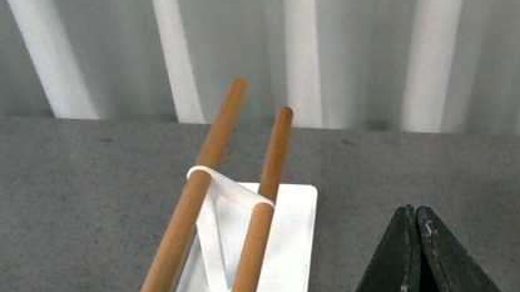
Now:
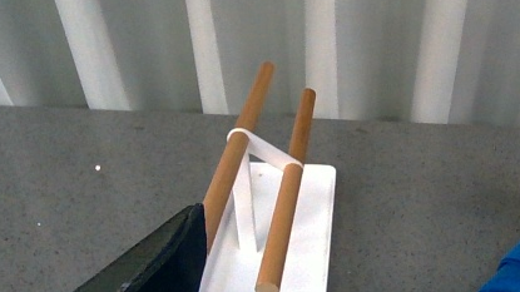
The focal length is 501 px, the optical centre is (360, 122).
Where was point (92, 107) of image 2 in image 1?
[57, 115]
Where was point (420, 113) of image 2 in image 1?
[411, 121]
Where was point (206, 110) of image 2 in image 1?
[180, 119]
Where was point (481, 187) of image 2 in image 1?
[475, 208]
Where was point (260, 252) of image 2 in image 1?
[231, 290]
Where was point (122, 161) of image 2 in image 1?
[86, 180]
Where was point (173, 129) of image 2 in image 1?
[143, 142]
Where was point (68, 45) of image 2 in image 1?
[27, 50]
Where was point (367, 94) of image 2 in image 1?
[354, 102]
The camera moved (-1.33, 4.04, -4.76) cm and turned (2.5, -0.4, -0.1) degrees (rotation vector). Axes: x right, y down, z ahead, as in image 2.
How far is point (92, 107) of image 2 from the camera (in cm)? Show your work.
In image 1: (57, 115)
Lens distortion: small
Without the rotation = (57, 115) rotated by (-2.5, 0.4, 0.1) degrees = (62, 136)
Disparity in x = 62 - 92 = -30 px
Pixels from centre = 62 - 360 = -298 px
Depth = (focal length * move right - pixels from centre * move ahead) / disparity = (501 * (-1.33) - (-298) * (-4.76)) / (-30) = (-666.33 - 1418.48) / (-30) = -2084.81 / (-30) = 69.5 cm
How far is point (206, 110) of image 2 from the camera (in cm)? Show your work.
In image 1: (180, 119)
Lens distortion: small
Without the rotation = (180, 119) rotated by (-2.5, 0.4, 0.1) degrees = (184, 141)
Disparity in y = 141 - 110 = 31 px
Pixels from centre = 141 - 122 = 19 px
Depth = (focal length * move down - pixels from centre * move ahead) / disparity = (501 * 4.04 - 19 * (-4.76)) / 31 = (2024.04 - (-90.44)) / 31 = 2114.48 / 31 = 68.2 cm
